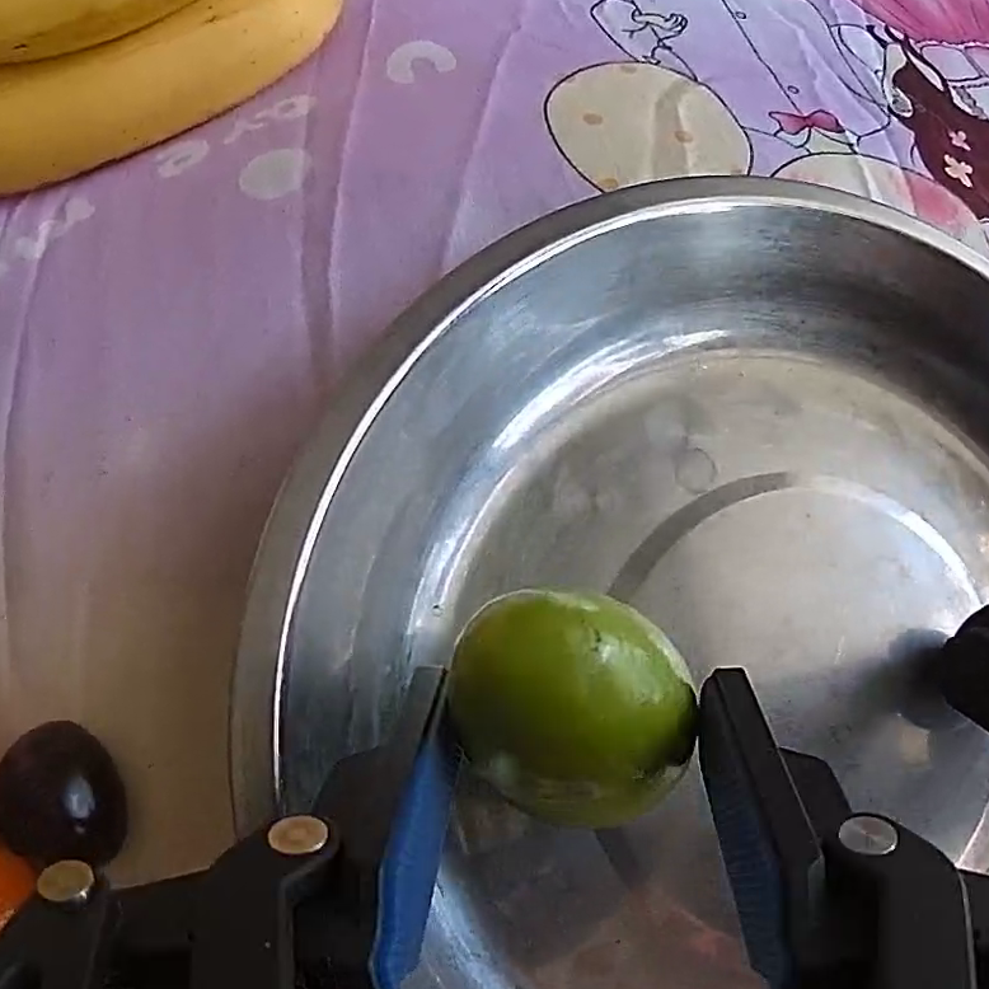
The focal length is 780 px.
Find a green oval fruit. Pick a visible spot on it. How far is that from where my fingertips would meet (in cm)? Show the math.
Where the fingertips would meet: at (571, 694), depth ≈ 13.1 cm
Green oval fruit: at (572, 698), depth ≈ 10.3 cm
Forward = object depth - fingertip depth = 10.3 - 13.1 = -2.8 cm
Right of the fingertips ≈ 0.0 cm
Down from the fingertips ≈ -0.7 cm
Straight-line distance = √(forward² + right² + down²) = √((-2.8)² + 0.0² + (-0.7)²) = 2.9 cm
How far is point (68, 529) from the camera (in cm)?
13.7
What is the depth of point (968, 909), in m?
0.063
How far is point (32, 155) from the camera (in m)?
0.151
